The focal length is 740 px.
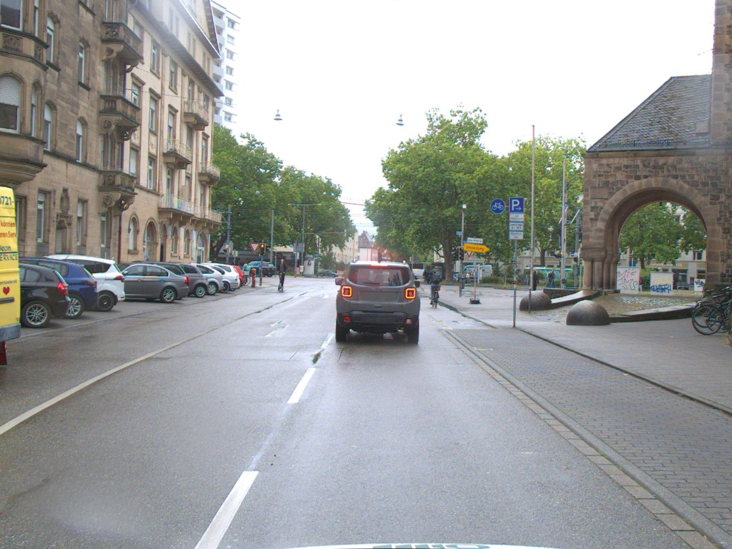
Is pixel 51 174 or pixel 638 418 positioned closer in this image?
pixel 638 418

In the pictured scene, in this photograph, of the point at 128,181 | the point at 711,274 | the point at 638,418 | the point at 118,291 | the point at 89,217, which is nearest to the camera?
the point at 638,418

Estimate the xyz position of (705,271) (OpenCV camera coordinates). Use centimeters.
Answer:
(1488, -10, 3189)

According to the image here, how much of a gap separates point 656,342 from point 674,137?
19864mm

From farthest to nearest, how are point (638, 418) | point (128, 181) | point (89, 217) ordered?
point (128, 181) → point (89, 217) → point (638, 418)

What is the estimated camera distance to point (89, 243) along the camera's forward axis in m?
37.2

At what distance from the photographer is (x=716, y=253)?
31708 millimetres

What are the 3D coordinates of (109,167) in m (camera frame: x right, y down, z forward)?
(-13.68, -5.45, 39.88)

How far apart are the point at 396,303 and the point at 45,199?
75.4 ft

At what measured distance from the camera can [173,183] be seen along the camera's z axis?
173 ft

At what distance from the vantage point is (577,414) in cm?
774

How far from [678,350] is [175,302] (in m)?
20.9

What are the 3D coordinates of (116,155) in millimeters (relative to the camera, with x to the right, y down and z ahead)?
(-13520, -6143, 40574)

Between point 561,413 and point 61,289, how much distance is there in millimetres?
13222

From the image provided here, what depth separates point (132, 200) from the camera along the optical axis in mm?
40505

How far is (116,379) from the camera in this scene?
10.0 metres

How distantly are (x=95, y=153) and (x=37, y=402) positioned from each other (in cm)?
3159

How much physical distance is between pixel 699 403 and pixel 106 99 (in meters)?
35.3

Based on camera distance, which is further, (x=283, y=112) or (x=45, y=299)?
(x=283, y=112)

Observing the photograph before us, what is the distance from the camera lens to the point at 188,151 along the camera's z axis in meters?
57.5

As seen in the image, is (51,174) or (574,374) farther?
(51,174)

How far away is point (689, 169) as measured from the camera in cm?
3217

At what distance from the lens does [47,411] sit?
7.82 m
